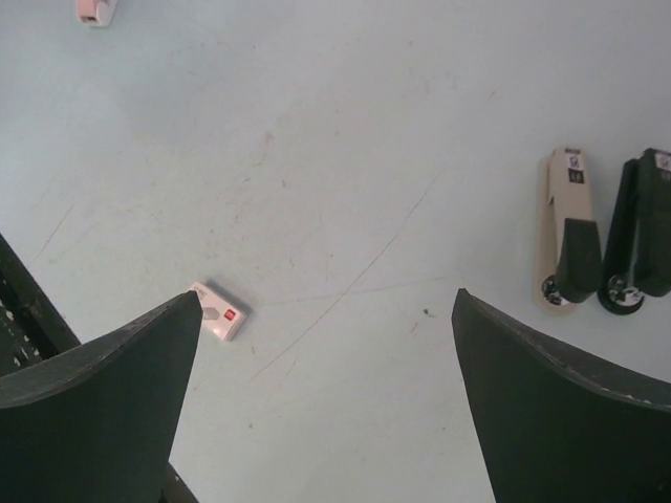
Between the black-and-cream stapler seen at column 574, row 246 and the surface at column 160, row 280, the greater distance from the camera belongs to the surface at column 160, row 280.
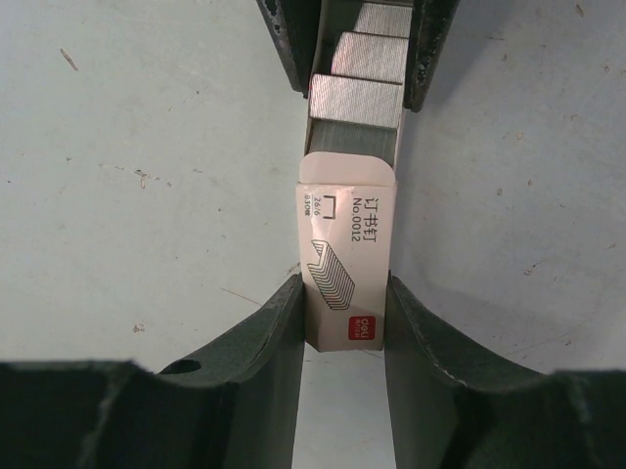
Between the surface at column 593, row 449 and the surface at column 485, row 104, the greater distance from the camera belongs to the surface at column 485, row 104.
